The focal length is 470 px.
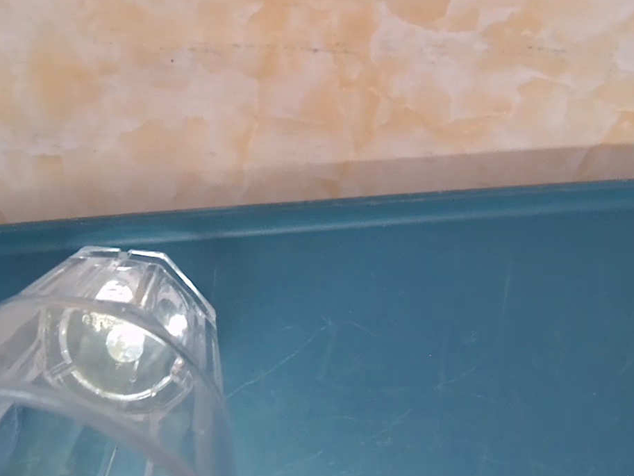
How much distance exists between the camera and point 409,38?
194 millimetres

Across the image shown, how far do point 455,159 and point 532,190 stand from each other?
30mm

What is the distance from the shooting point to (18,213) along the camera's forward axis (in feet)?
0.54

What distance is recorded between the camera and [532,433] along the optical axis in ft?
0.64

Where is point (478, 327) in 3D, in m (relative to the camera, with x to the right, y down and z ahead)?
(0.060, 0.033, 0.193)

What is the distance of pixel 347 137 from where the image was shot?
0.617 ft

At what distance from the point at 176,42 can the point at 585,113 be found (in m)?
0.16

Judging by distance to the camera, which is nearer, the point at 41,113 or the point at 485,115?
the point at 41,113

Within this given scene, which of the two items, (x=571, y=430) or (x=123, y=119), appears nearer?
(x=123, y=119)

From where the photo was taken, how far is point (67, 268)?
0.16m

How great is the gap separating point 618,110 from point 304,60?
0.12 metres

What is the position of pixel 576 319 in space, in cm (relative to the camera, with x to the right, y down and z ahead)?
(9.8, 3.0, 20.1)

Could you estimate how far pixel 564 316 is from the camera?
0.20 meters

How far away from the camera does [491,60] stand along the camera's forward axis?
19.9 centimetres

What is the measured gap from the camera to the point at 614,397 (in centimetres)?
20.3

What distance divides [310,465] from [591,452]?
0.11m

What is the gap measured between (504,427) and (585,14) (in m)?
0.15

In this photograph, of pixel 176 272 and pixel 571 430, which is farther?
pixel 571 430

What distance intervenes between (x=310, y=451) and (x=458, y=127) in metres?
0.13

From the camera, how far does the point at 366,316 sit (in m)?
0.18

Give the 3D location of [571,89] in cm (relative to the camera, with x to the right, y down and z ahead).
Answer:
(9.7, -5.4, 20.5)
